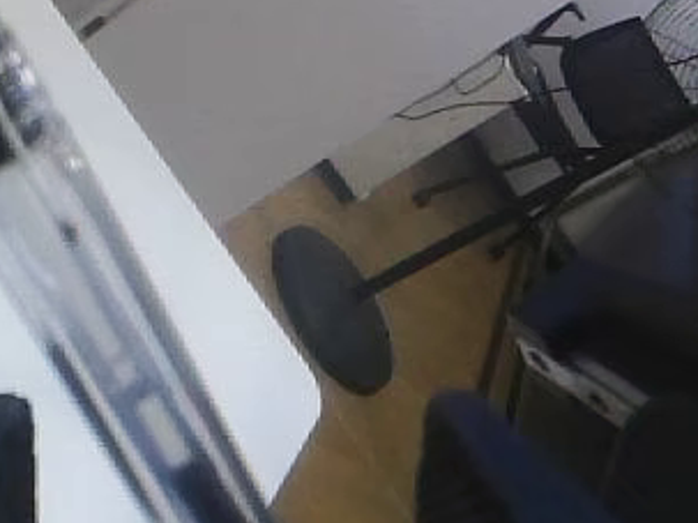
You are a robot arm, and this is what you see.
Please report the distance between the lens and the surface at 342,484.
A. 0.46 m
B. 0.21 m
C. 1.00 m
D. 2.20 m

D

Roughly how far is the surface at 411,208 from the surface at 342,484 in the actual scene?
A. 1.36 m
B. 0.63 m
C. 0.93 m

A

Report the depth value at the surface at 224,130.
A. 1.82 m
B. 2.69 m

A

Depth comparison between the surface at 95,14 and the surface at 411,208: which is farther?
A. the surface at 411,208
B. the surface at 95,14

A

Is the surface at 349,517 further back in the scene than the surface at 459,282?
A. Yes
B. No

B

